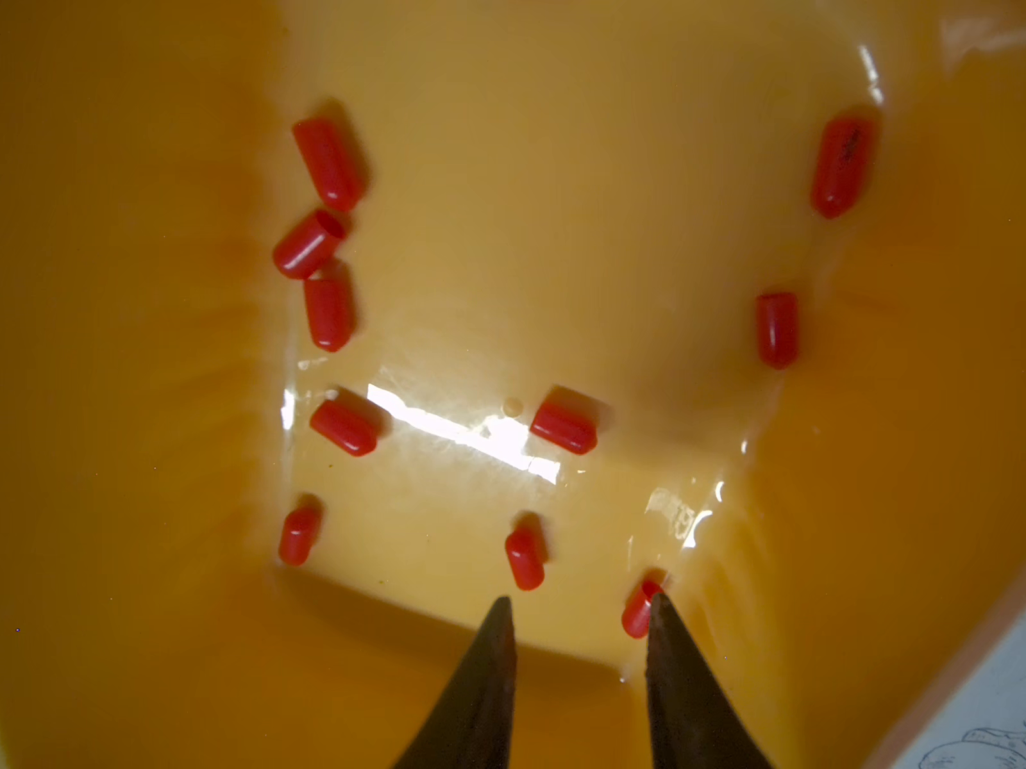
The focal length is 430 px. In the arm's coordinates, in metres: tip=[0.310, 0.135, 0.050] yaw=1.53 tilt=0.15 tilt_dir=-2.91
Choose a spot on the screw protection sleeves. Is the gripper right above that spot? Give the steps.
Screw protection sleeves: pixel (563, 430)
Where the gripper would land: (586, 506)
Error right in the image ≈ -0.006 m
Error up in the image ≈ 0.026 m
Image right, in the arm's axes = (cos(yaw), sin(yaw)) = (cos(1.53), sin(1.53)) = (0.041, 0.999)
Image up, in the arm's axes = (-sin(yaw), cos(yaw)) = (-0.999, 0.041)
Move = error right × image right + error up × image up = -0.006 × (0.041, 0.999) + 0.026 × (-0.999, 0.041) = (-0.026, -0.005) m
New position = tip + move = (0.310, 0.135) + (-0.026, -0.005) = (0.284, 0.130) m
Distance to move = √((-0.026)² + (-0.005)²) = 0.026 m
Lined up (within 0.02 m)? 0.026 ≥ 0.02, so no
